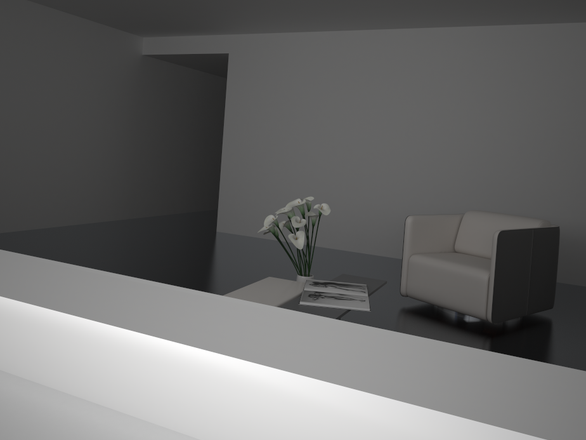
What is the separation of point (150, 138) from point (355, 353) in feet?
25.8

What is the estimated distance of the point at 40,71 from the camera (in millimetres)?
6058

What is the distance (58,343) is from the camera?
440mm

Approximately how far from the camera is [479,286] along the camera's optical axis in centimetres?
374

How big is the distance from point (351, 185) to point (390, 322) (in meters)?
2.77

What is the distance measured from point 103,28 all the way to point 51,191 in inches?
83.4

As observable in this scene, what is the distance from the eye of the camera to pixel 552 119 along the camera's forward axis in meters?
5.37

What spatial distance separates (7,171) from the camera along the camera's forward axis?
5.90 m

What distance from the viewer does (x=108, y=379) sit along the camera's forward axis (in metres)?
0.42

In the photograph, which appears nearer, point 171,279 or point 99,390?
point 99,390

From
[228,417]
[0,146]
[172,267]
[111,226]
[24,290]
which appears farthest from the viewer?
[111,226]

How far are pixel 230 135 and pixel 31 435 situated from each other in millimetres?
6713

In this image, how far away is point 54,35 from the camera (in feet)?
20.2

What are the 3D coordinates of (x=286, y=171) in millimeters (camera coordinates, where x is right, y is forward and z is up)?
(-72, 6654, 585)

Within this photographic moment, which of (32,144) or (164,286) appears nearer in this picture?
(164,286)

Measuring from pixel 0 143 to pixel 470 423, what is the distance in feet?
20.9

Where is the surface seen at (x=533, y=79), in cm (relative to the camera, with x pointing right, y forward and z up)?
(237, 541, 138)

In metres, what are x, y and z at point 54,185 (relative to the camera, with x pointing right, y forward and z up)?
(-2.78, 6.47, 0.41)

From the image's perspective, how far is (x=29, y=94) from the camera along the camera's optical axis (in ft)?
19.6

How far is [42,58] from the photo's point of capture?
6.05 meters

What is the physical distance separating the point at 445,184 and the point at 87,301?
18.7ft

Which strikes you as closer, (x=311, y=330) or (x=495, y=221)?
(x=311, y=330)

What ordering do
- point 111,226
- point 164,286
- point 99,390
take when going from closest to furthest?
point 99,390 < point 164,286 < point 111,226
